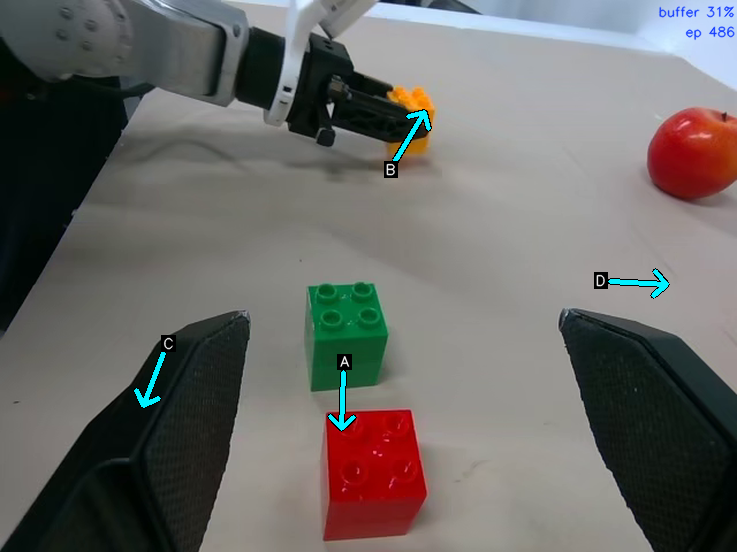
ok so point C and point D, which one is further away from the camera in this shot point D
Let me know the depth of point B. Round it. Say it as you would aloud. thirty-four centimetres
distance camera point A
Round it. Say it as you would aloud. sixteen centimetres
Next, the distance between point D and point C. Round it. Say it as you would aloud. thirty-two centimetres
